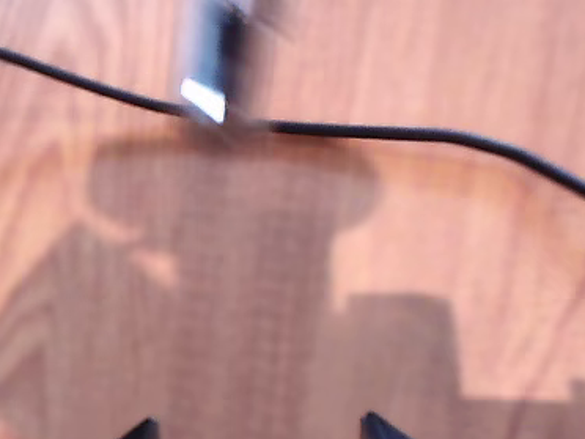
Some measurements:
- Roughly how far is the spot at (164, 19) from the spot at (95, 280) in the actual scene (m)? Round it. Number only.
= 0.09
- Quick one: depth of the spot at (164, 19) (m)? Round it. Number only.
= 0.25
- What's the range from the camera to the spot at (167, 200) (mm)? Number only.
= 243
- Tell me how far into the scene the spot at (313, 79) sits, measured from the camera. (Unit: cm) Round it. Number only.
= 24
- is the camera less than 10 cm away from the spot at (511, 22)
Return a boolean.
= false
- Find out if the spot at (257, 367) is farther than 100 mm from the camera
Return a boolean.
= true
